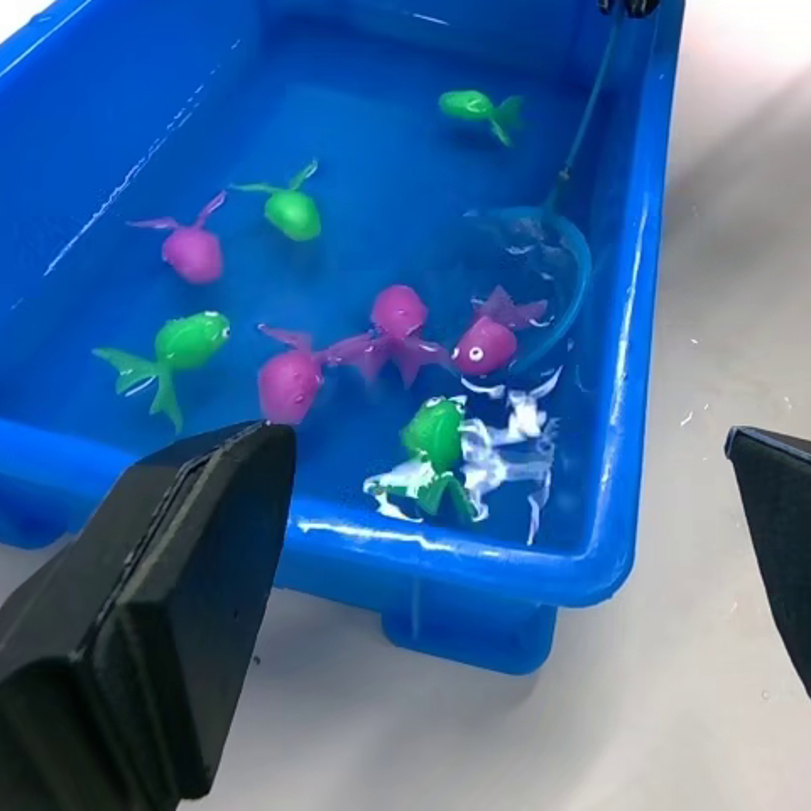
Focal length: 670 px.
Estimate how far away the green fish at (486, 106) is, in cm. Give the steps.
Physical size ≈ 3.1 cm
Opposite edges: (458, 91), (520, 125)
Size in the image = √((520 - 458)² + (125 - 91)²) = 71 px
Depth = focal length × physical size / size in the image = 670 × 3.1 / 71 = 29.3 cm
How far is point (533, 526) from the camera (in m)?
0.188
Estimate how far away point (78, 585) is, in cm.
5.6
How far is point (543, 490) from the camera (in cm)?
19.1
